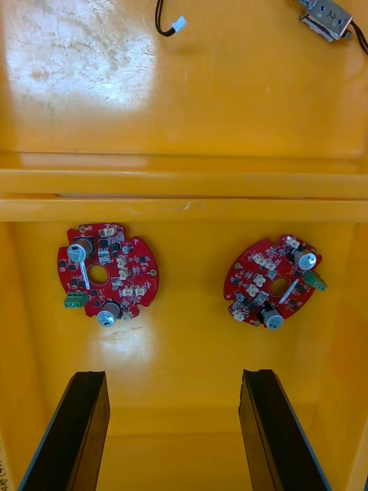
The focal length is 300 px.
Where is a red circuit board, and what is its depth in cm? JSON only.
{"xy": [271, 263], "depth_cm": 25.9}
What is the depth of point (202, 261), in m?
0.27
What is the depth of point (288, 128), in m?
0.24
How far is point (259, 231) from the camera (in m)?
0.26
